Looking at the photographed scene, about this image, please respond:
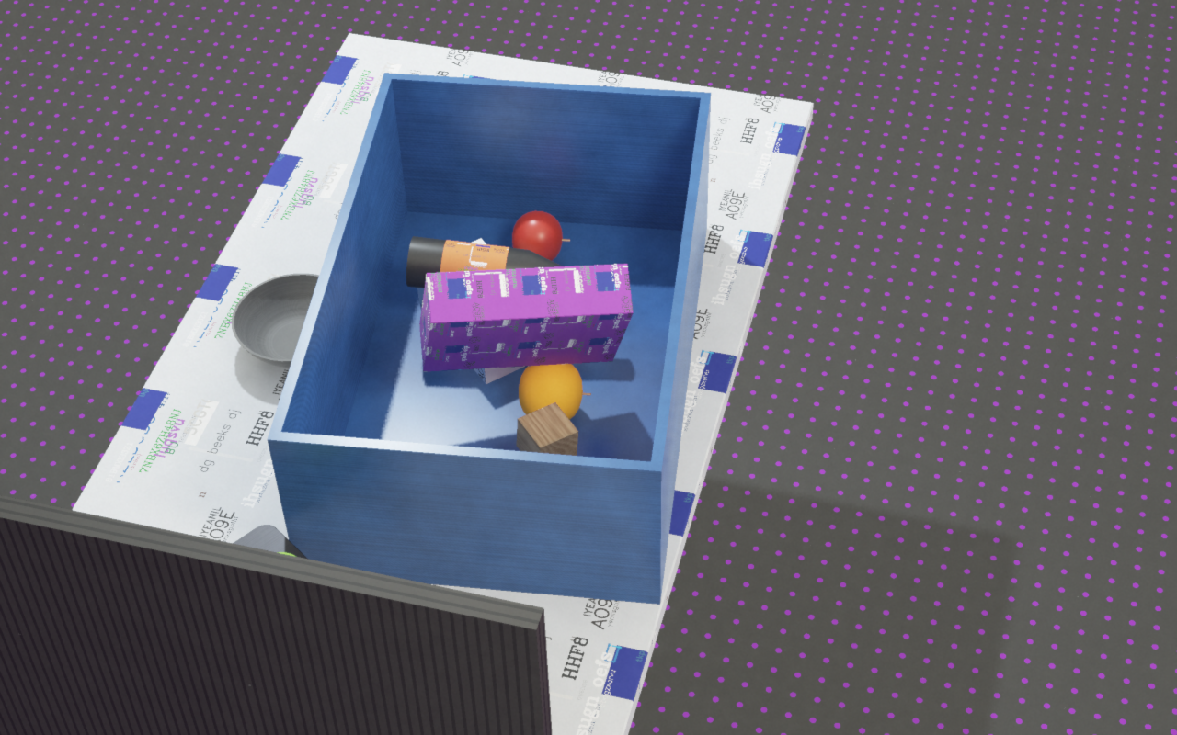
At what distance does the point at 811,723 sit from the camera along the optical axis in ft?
9.169

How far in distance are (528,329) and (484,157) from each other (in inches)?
16.18

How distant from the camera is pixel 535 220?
239.0 cm

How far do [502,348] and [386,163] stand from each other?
1.162 ft

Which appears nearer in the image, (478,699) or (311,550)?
(478,699)

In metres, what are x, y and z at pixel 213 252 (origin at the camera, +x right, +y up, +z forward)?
(-0.682, 0.210, 3.513)

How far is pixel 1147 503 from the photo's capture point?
3.062m

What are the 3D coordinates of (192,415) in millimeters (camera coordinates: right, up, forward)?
(-466, -57, 2272)

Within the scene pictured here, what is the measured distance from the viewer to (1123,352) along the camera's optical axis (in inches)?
129.52

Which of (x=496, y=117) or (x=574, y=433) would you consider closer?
(x=574, y=433)

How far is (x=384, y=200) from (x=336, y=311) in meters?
0.255

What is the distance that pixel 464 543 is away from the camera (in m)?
2.033

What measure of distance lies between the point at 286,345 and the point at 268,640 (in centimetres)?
89.2

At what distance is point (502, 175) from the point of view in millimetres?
2440

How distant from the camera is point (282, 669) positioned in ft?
4.970

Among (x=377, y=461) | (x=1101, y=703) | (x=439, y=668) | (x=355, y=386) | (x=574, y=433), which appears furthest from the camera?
(x=1101, y=703)

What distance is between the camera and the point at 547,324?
6.808ft

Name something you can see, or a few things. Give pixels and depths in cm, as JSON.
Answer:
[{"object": "cube", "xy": [547, 432], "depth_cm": 208.9}]
